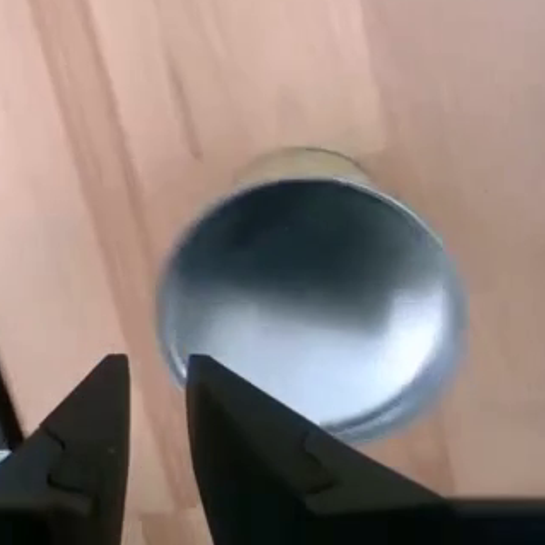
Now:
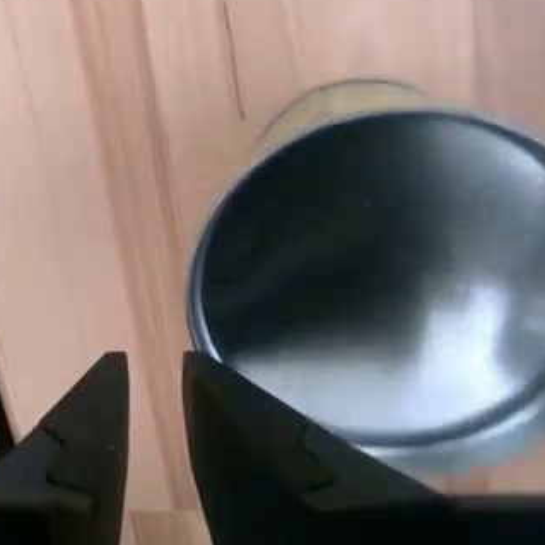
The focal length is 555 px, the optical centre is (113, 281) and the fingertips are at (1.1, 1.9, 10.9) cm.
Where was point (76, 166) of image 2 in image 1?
[67, 213]
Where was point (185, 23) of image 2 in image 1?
[148, 96]
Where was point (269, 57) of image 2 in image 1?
[221, 123]
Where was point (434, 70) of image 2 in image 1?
[356, 134]
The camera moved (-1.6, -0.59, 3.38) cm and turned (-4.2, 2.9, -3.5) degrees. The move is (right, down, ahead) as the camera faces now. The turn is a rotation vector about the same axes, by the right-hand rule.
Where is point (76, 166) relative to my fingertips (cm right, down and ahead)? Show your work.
Match in image 1: (67, 213)
Lens distortion: small
Without the rotation = (67, 213) rotated by (4.2, -2.9, 3.5) degrees = (43, 167)
Disparity in x = 43 - 76 = -33 px
Pixels from centre = 43 - 113 = -70 px
Depth = (focal length * move right - pixels from centre * move ahead) / disparity = (555 * (-1.6) - (-70) * 3.38) / (-33) = (-888 - (-236.6)) / (-33) = -651.4 / (-33) = 19.7 cm
Right of the camera = (x - centre x) * depth / focal length = (76 - 113) * 19.7 / 555 = -1.3 cm
Down from the camera = (y - centre y) * depth / focal length = (166 - 281) * 19.7 / 555 = -4.1 cm
From the fingertips = (right, down, depth) - fingertips = (-1.3, -4.1, 19.7) - (1.1, 1.9, 10.9) = (-2.4, -6.0, 8.8) cm
Would closing now pinch that exact spot? no
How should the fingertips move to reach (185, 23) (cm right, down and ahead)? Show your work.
Match in image 1: (148, 96)
Lens distortion: small
Without the rotation = (148, 96) rotated by (4.2, -2.9, 3.5) degrees = (133, 52)
Disparity in x = 133 - 185 = -52 px
Pixels from centre = 133 - 113 = 20 px
Depth = (focal length * move right - pixels from centre * move ahead) / disparity = (555 * (-1.6) - 20 * 3.38) / (-52) = (-888 - 67.6) / (-52) = -955.6 / (-52) = 18.4 cm
Right of the camera = (x - centre x) * depth / focal length = (185 - 113) * 18.4 / 555 = 2.4 cm
Down from the camera = (y - centre y) * depth / focal length = (23 - 281) * 18.4 / 555 = -8.6 cm
From the fingertips = (right, down, depth) - fingertips = (2.4, -8.6, 18.4) - (1.1, 1.9, 10.9) = (1.3, -10.5, 7.5) cm
Would closing now pinch that exact spot? no
